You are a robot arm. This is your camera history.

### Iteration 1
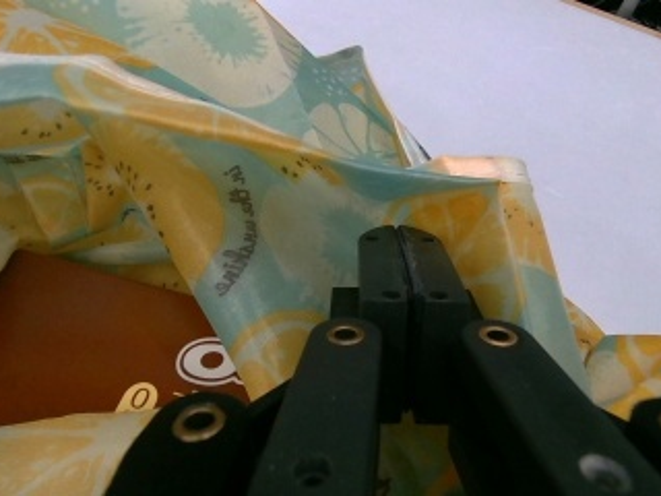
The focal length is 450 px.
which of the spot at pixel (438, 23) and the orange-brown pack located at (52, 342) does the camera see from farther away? the spot at pixel (438, 23)
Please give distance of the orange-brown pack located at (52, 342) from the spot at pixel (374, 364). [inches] 4.1in

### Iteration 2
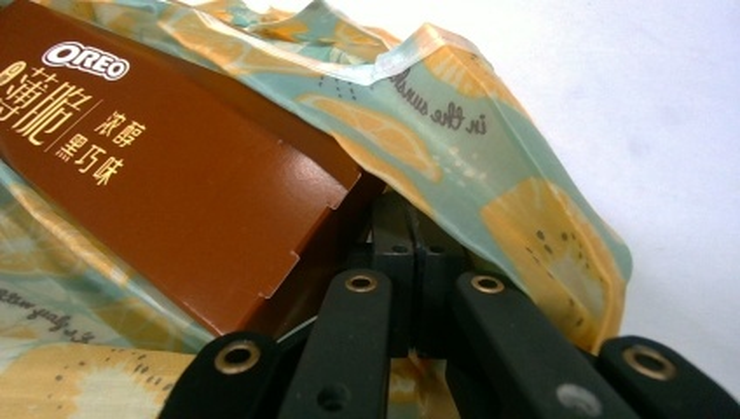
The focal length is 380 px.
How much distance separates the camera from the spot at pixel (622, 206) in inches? 4.8in
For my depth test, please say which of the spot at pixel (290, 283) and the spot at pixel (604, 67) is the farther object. the spot at pixel (604, 67)
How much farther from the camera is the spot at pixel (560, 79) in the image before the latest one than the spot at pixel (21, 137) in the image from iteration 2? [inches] 5.9in
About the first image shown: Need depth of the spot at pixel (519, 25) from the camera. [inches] 11.9in
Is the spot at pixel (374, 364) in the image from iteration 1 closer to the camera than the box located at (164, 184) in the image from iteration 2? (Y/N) Y
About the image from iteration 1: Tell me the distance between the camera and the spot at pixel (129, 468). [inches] 2.0in
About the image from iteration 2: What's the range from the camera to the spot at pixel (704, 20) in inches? 6.1in
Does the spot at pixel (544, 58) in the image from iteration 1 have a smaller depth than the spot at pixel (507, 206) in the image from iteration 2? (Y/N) N
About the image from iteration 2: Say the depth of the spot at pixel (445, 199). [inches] 3.5in
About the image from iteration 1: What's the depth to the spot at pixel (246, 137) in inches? 3.5in
